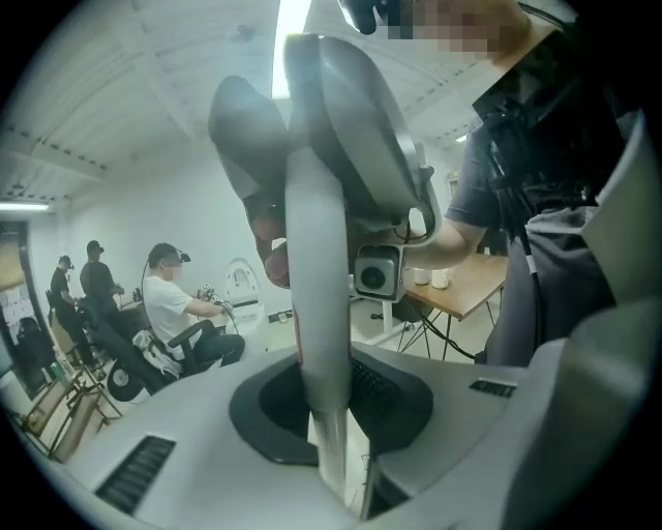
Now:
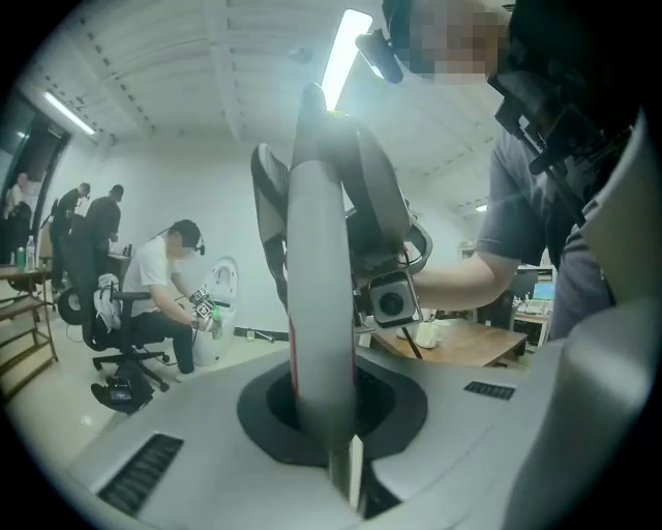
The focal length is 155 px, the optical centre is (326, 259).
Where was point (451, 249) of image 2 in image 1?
[439, 181]
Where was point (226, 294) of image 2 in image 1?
[249, 293]
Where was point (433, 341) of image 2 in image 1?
[446, 280]
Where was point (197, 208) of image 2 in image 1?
[184, 224]
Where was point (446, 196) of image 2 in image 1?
[423, 131]
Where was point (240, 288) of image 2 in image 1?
[259, 282]
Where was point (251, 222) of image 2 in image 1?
[243, 216]
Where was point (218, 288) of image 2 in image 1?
[240, 290]
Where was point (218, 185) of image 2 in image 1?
[195, 193]
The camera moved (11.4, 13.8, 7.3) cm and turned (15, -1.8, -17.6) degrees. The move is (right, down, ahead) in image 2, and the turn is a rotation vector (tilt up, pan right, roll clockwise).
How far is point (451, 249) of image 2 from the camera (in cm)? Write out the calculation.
Same point in image 1: (439, 181)
Lens distortion: too large to triangulate
Estimated depth ≈ 287.1 cm
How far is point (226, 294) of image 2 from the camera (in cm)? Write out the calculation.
Same point in image 1: (249, 293)
Lens distortion: too large to triangulate
Estimated depth ≈ 142.1 cm
